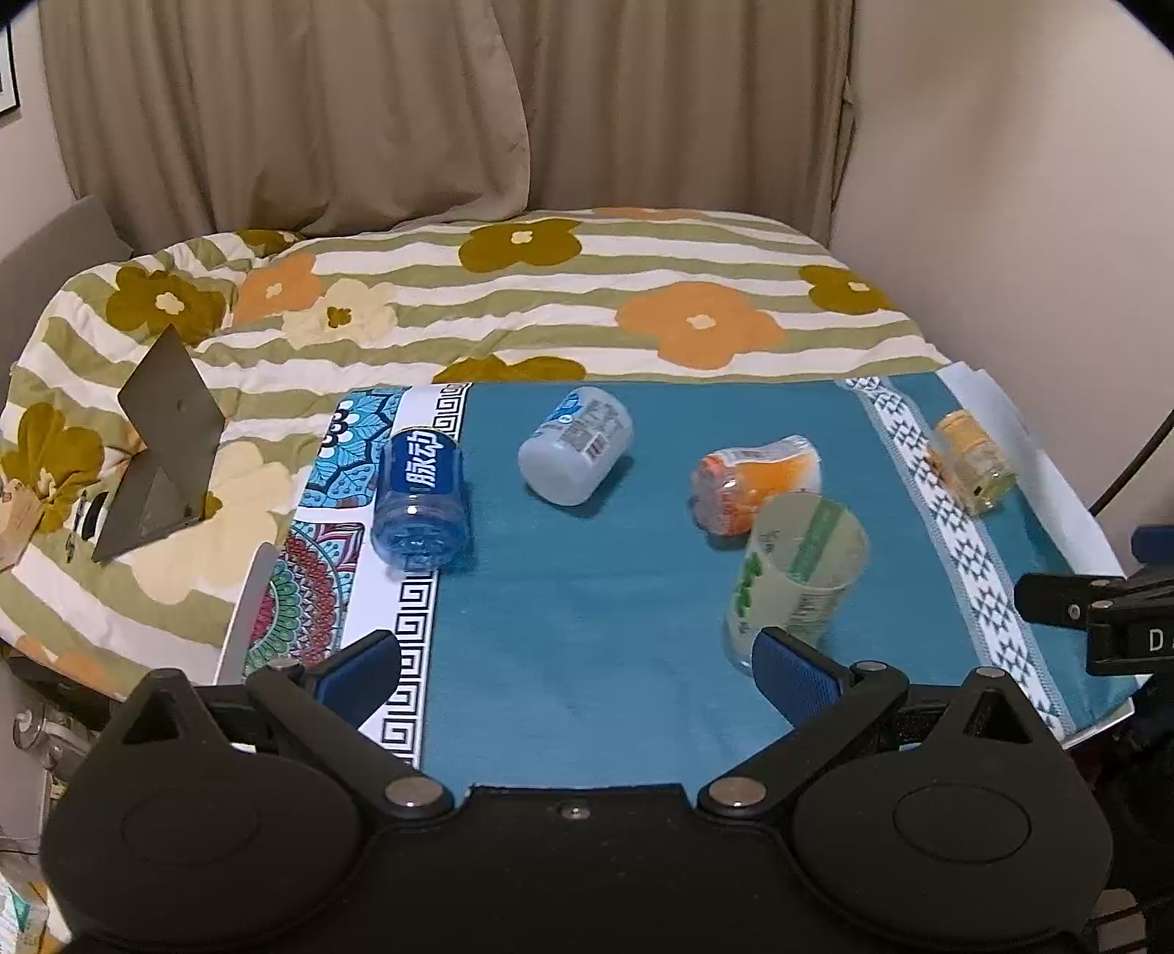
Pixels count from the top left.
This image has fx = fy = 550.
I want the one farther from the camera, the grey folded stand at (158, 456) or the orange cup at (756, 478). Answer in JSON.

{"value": "grey folded stand"}

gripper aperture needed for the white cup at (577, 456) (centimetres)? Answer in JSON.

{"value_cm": 5.9}

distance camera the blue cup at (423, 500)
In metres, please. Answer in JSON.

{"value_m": 0.338}

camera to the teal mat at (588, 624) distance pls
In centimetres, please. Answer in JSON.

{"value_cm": 34.8}

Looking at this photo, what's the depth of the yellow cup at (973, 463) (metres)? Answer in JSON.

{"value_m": 0.377}

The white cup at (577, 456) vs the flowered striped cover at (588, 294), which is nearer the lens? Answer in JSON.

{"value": "white cup"}

